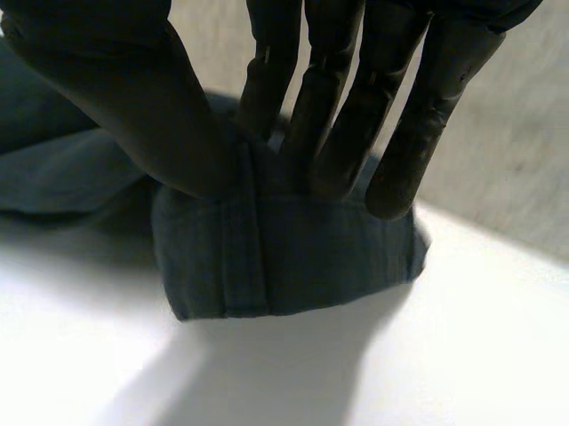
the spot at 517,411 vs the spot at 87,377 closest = the spot at 87,377
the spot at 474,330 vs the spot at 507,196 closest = the spot at 474,330
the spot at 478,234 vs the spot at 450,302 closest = the spot at 450,302
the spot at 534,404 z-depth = 28.8 centimetres
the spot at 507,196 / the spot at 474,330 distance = 26.5 centimetres
